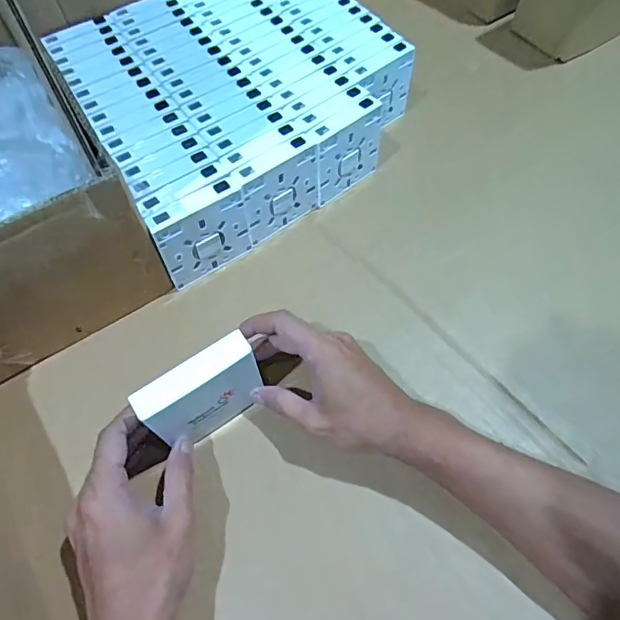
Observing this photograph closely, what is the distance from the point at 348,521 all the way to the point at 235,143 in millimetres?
337

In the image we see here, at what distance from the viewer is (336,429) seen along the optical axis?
0.328 metres

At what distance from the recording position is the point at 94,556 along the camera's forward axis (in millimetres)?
280

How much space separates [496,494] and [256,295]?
26.5 cm

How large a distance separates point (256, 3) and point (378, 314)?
15.69 inches

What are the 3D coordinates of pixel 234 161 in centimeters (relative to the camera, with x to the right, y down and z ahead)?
(-6.8, -13.4, 42.2)

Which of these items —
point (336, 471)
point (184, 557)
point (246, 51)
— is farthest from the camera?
point (246, 51)

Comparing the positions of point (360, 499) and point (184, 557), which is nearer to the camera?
point (184, 557)

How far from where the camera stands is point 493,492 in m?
0.304

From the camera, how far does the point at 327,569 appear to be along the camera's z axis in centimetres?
33.5

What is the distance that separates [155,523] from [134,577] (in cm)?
3.0

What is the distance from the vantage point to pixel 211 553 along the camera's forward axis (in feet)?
1.110

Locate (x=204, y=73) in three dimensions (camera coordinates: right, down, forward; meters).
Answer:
(-0.109, -0.245, 0.486)

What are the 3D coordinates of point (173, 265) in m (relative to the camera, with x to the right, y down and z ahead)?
(-0.124, -0.040, 0.426)

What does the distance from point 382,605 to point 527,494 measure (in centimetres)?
12.7

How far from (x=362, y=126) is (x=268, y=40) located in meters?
0.159

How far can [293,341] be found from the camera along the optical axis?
1.136ft

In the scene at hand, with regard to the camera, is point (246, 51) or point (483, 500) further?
point (246, 51)

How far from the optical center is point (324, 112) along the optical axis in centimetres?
45.6

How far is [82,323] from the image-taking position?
0.419 m

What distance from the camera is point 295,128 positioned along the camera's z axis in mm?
443

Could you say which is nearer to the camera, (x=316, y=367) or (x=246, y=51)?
(x=316, y=367)

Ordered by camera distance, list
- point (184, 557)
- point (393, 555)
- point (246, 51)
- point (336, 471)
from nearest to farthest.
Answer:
point (184, 557), point (393, 555), point (336, 471), point (246, 51)
